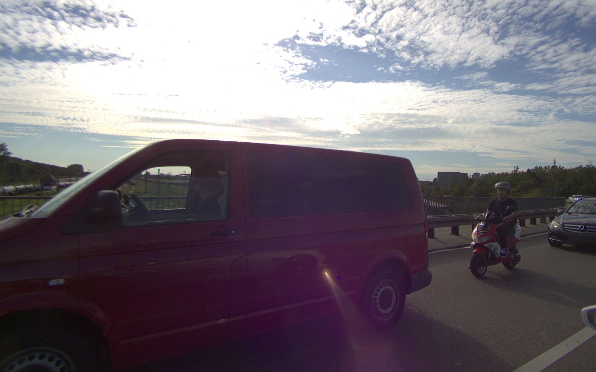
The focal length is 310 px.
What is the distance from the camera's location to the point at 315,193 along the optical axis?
4329 millimetres

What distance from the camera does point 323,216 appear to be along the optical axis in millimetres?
2943

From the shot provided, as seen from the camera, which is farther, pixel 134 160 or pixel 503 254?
pixel 503 254

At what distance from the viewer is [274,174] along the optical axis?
447cm

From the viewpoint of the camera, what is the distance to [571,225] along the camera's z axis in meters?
8.23

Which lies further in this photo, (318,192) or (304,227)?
(318,192)

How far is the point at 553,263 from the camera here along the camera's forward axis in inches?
255

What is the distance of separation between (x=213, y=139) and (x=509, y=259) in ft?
19.8

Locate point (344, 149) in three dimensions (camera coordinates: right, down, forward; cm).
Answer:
(48, -40, 329)

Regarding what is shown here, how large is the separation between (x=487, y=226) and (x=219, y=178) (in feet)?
16.8

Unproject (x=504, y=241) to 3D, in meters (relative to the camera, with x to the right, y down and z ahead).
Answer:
(3.93, 0.97, 5.87)

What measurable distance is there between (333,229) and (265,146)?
1.00 m

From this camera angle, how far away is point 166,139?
2.39 m

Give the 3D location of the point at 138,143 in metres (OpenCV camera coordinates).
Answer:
(-1.32, -0.35, 2.49)

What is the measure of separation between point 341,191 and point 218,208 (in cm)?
140

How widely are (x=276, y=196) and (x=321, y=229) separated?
173 centimetres

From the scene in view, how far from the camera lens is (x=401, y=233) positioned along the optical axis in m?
3.48

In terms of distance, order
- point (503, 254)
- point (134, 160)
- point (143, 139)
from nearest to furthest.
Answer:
point (134, 160) < point (143, 139) < point (503, 254)

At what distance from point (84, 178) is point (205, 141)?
2.87ft

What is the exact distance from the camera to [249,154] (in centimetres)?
263

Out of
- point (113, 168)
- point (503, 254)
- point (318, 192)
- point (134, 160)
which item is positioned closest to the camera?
point (134, 160)

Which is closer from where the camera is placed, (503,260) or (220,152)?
(220,152)

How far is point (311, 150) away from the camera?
3.05 meters
